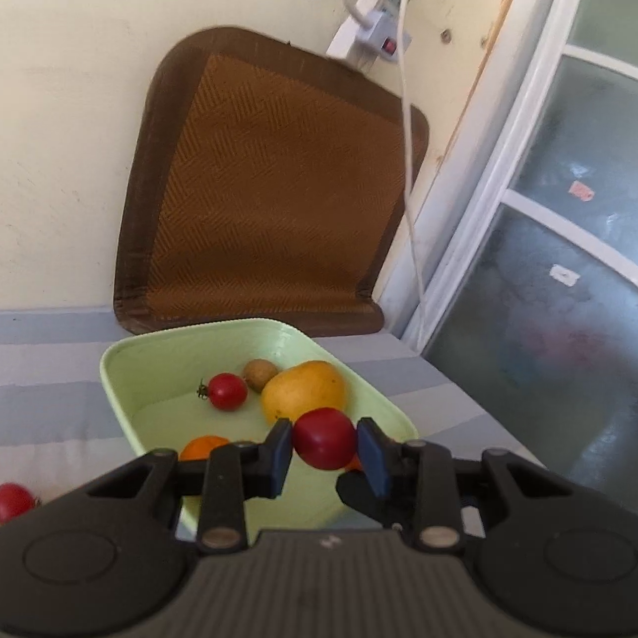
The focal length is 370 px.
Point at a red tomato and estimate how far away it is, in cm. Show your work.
Pixel: (325, 435)
Opposite edges: (324, 408), (324, 469)
Span in the image = 469 - 408 = 61 px
True span ~ 2.5 cm
Distance = focal length * true span / span in the image = 370 * 2.5 / 61 = 15.2 cm
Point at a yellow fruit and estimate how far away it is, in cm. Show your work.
Pixel: (308, 386)
Opposite edges: (261, 399), (345, 382)
Span in the image = sqrt((345 - 261)**2 + (399 - 382)**2) = 86 px
True span ~ 6.0 cm
Distance = focal length * true span / span in the image = 370 * 6.0 / 86 = 25.8 cm
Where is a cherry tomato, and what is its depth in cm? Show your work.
Pixel: (225, 390)
Opposite edges: (210, 380), (243, 403)
Span in the image = sqrt((243 - 210)**2 + (403 - 380)**2) = 40 px
True span ~ 3.0 cm
Distance = focal length * true span / span in the image = 370 * 3.0 / 40 = 27.8 cm
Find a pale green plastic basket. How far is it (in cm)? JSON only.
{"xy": [151, 375], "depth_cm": 24.6}
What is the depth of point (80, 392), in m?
0.233
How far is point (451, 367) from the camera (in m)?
0.578
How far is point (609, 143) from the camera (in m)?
0.335
